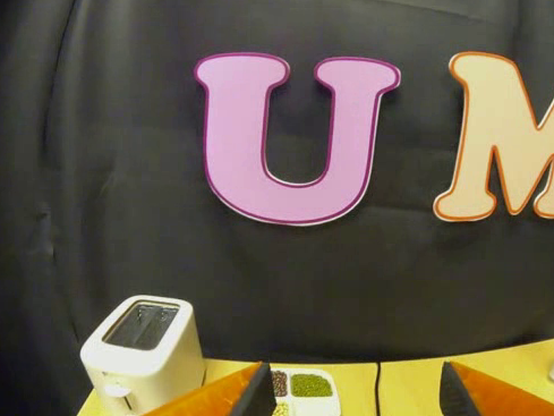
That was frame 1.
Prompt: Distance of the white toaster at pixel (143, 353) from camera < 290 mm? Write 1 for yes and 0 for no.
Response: 0

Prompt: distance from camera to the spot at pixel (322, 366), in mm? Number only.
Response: 600

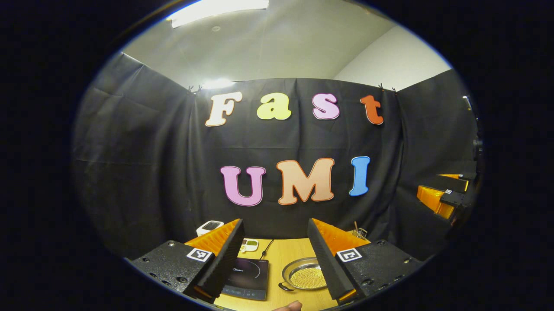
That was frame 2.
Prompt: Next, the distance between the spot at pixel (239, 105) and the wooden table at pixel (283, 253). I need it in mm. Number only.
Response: 1098

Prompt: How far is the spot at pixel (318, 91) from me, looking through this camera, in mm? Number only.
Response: 808

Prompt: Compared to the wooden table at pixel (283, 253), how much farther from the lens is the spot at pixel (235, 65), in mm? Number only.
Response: 749

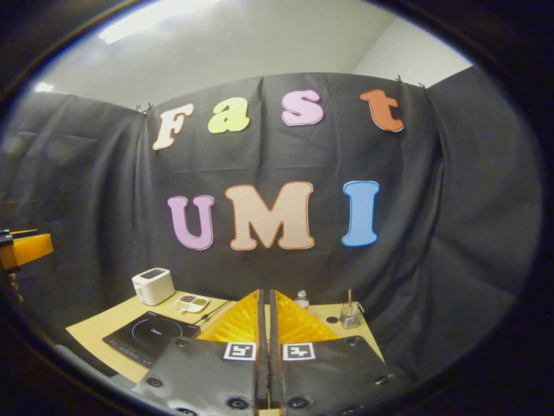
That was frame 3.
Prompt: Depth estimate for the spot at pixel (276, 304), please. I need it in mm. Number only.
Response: 112

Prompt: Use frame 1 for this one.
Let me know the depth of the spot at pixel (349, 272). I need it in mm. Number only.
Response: 578

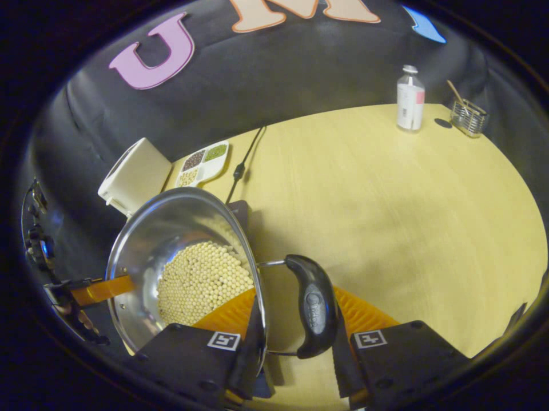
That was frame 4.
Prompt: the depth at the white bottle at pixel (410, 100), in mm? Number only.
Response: 233

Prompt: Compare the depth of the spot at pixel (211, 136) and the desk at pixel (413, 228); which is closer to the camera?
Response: desk at pixel (413, 228)

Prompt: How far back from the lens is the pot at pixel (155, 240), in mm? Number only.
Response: 233

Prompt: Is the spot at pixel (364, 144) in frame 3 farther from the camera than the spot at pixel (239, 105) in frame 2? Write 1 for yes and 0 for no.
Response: 0

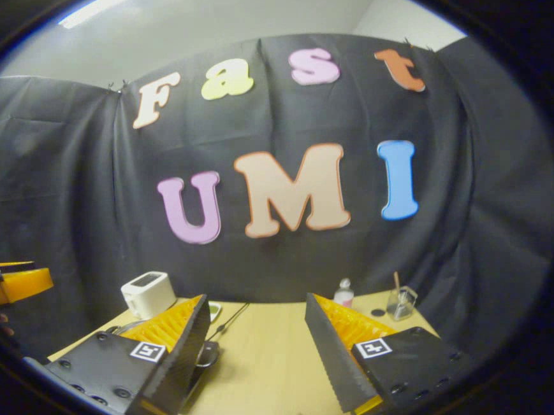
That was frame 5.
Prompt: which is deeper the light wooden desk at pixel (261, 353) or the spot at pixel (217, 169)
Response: spot at pixel (217, 169)

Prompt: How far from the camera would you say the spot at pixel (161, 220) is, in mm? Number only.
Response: 732

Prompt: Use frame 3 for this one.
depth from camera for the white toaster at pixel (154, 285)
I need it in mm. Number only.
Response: 643

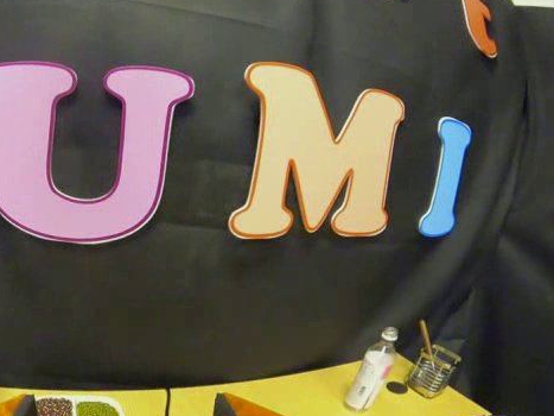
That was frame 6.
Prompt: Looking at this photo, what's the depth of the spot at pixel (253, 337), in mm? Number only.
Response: 656

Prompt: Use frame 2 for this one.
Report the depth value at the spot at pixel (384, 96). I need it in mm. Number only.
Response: 726

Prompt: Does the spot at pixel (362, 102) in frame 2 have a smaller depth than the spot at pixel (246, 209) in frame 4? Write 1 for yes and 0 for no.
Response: 0

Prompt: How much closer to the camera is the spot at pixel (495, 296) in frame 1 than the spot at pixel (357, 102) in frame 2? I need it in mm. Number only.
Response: 206

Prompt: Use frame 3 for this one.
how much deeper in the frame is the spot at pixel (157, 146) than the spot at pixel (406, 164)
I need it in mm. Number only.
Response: 171

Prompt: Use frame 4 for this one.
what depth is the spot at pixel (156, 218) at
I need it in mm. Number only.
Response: 218

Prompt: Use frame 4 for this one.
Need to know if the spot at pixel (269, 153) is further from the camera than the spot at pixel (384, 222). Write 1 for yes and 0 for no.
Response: 1

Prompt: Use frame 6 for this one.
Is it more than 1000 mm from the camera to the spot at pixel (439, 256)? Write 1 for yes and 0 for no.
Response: 0

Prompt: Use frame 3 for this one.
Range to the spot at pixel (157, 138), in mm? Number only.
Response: 813

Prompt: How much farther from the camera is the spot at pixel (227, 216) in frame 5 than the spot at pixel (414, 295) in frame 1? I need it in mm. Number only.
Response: 131

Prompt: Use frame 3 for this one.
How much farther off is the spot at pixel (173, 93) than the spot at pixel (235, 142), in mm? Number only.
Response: 146

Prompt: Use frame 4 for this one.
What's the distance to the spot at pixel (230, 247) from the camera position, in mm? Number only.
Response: 214

